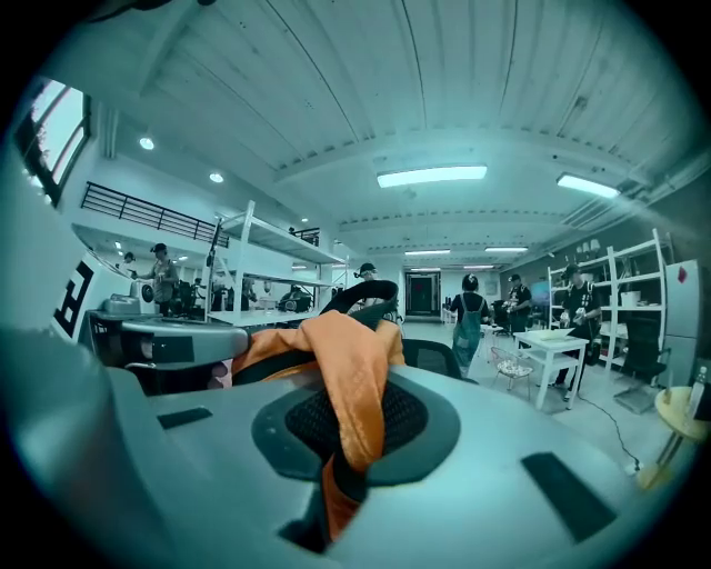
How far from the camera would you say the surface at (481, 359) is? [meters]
Looks like 2.900 m.

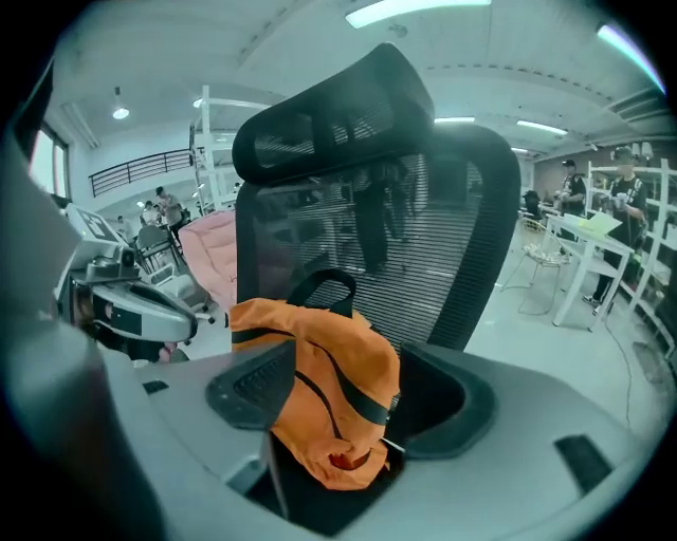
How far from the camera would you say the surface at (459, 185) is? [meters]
Looks like 0.151 m.

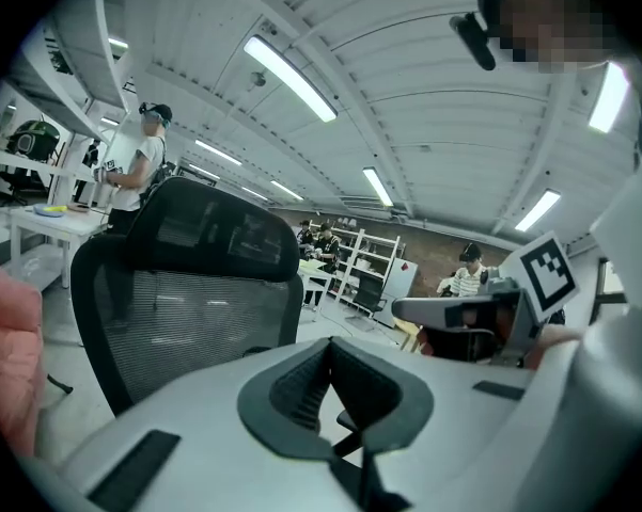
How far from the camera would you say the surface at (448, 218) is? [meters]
Looks like 3.264 m.

